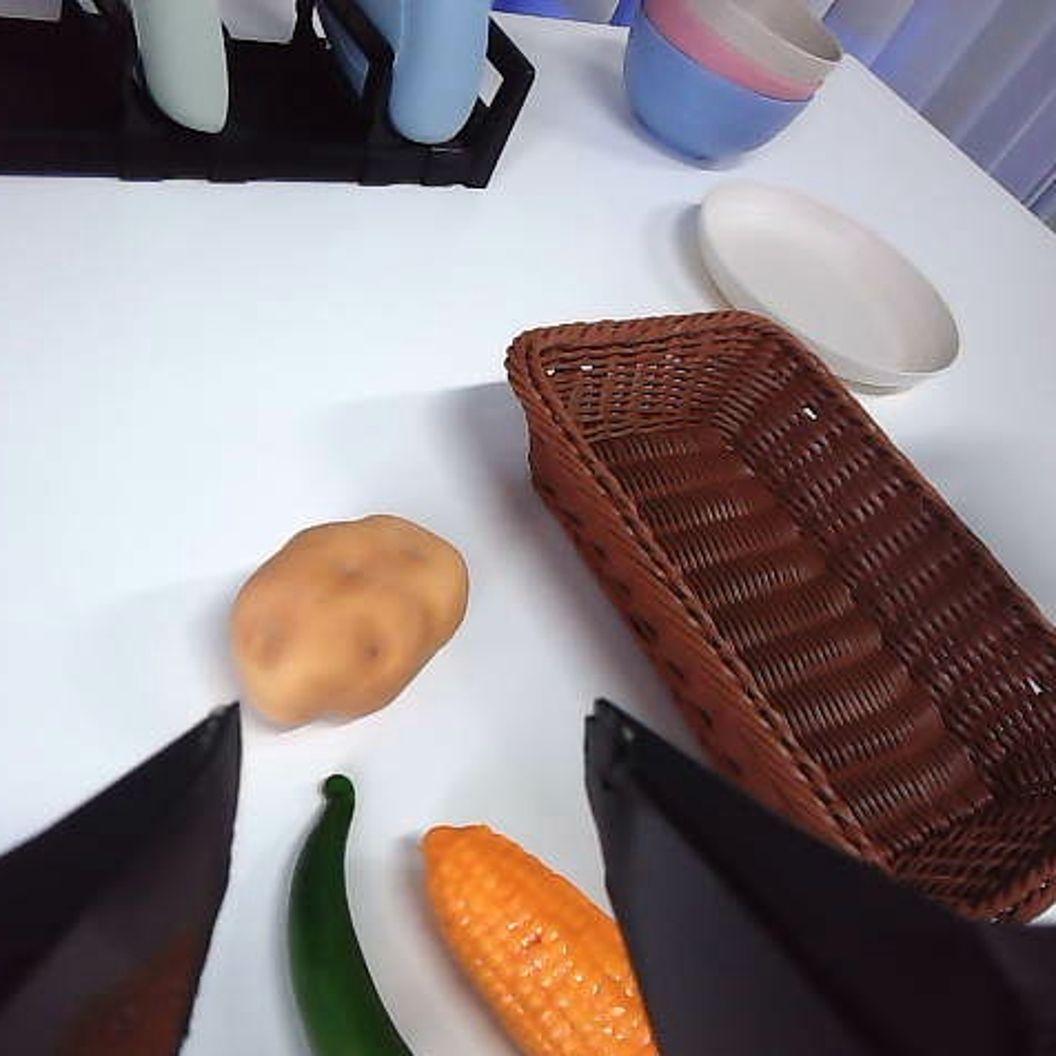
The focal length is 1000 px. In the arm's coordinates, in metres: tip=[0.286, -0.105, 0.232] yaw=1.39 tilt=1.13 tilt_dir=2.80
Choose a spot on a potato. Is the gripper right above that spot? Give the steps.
Potato: at (351, 620)
Spot straight below the gripper: below the picture
Error right in the picture: about 0.026 m
Error up in the picture: about 0.134 m
Picture right, in the arm's axes = (cos(yaw), sin(yaw)) = (cos(1.39), sin(1.39)) = (0.180, 0.984)
Picture up, in the arm's axes = (-sin(yaw), cos(yaw)) = (-0.984, 0.180)
Move = error right * picture right + error up * picture up = 0.026 * (0.180, 0.984) + 0.134 * (-0.984, 0.180) = (-0.127, 0.050) m
New position = tip + move = (0.286, -0.105) + (-0.127, 0.050) = (0.159, -0.055) m
Distance to move = sqrt((-0.127)^2 + 0.050^2) = 0.136 m
Lined up (within 0.02 m)? 0.136 >= 0.02, so no
